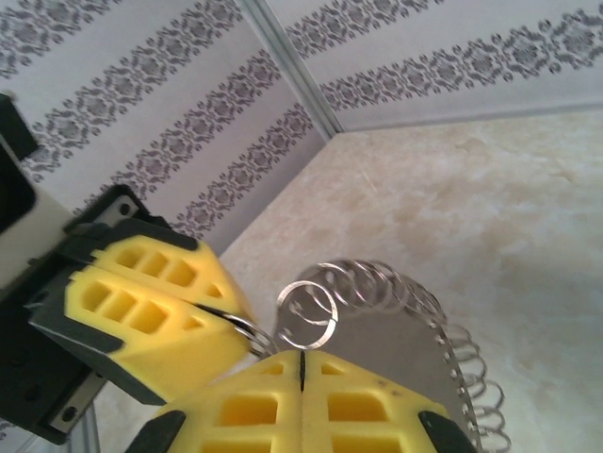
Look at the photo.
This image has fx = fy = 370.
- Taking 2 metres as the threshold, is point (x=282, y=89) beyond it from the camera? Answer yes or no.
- no
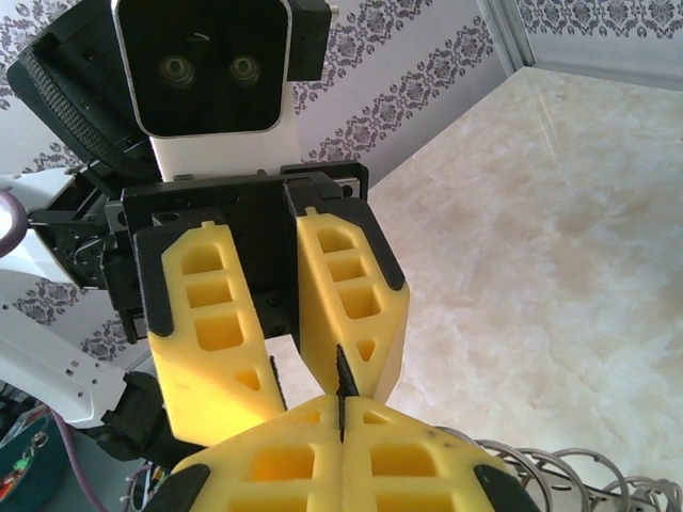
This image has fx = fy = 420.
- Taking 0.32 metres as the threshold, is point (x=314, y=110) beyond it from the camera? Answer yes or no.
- yes
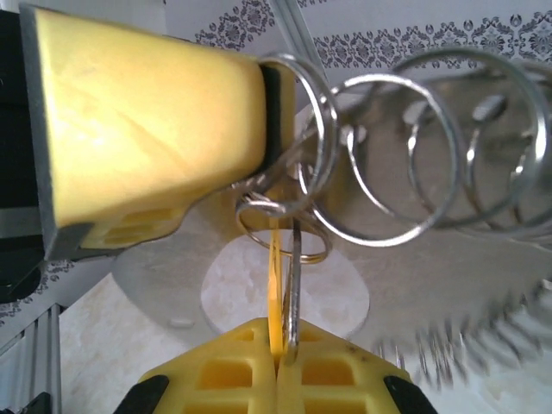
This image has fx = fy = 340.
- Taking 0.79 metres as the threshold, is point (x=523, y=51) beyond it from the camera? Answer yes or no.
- no
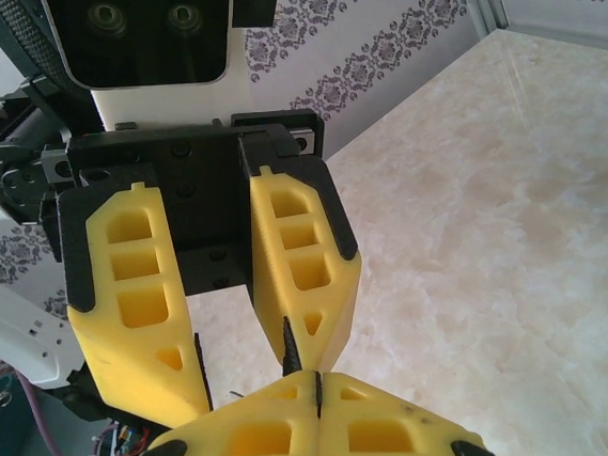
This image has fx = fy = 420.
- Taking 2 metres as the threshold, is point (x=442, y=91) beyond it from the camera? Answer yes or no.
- no
